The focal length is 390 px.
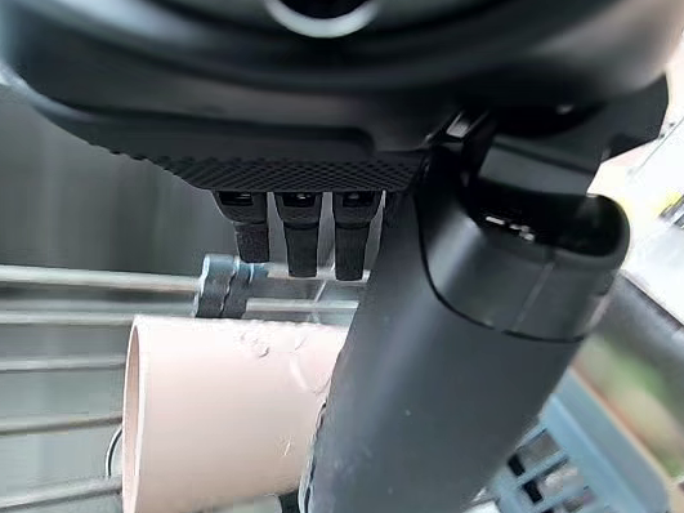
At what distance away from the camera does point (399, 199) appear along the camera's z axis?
78mm

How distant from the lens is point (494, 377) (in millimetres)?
66

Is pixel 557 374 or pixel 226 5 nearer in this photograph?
pixel 226 5

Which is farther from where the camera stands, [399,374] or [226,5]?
[399,374]

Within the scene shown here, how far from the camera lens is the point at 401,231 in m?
0.07

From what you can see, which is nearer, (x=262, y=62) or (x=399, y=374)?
(x=262, y=62)

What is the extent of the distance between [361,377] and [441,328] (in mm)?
23

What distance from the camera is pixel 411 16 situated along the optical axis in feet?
0.15

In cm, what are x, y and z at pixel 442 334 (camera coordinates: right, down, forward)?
(1.7, 1.3, 6.5)

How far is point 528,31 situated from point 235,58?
0.04 metres

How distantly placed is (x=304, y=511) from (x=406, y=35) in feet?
0.39

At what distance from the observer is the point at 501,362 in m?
0.07

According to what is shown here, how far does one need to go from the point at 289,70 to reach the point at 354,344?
5.4 centimetres

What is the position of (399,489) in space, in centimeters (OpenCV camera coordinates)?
(1.3, 5.0, 8.4)

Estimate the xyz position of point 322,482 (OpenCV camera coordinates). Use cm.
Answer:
(-0.5, 5.6, 9.5)

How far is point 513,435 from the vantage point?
73mm

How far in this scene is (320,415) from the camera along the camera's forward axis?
0.10m

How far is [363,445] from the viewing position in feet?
0.27

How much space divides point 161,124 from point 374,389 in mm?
61

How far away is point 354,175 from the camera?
84 millimetres
